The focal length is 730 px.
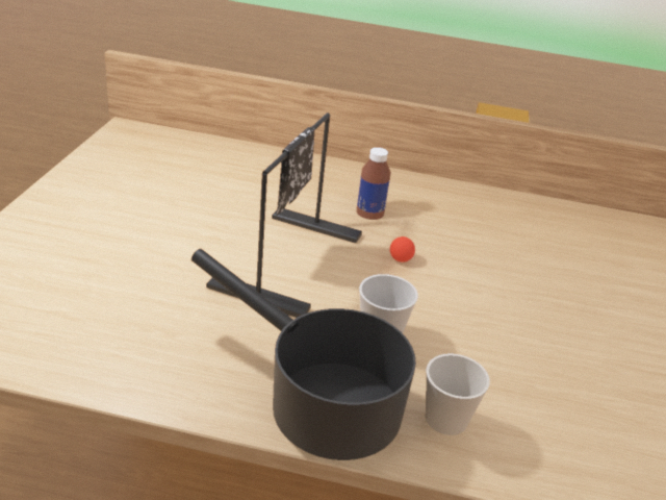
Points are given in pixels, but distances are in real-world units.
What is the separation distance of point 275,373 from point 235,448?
102 millimetres

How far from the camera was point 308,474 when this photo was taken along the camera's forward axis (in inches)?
34.02

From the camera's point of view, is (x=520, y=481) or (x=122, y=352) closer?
(x=520, y=481)

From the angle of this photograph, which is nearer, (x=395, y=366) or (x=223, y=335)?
(x=395, y=366)

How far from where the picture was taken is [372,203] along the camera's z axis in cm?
130.0

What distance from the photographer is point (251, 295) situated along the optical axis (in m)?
0.928

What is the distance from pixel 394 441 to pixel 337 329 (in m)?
0.161

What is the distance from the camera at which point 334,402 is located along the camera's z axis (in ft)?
2.625

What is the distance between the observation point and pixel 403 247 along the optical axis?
3.892 ft

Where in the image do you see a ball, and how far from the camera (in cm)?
(402, 249), 118.6 cm

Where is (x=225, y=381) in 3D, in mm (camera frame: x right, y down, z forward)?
(-140, 171, 943)

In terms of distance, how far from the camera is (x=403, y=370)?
91.5cm

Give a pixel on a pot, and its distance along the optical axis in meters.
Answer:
(331, 371), 0.973 meters

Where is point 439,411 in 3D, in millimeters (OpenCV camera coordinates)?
(130, 197, 882)

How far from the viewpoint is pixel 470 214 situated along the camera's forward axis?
137.3 cm

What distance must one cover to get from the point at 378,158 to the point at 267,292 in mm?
332

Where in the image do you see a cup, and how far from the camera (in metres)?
[388,297], 1.055 metres

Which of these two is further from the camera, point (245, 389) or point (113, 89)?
point (113, 89)

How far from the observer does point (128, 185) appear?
1.333 m

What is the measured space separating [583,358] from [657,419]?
0.130 m
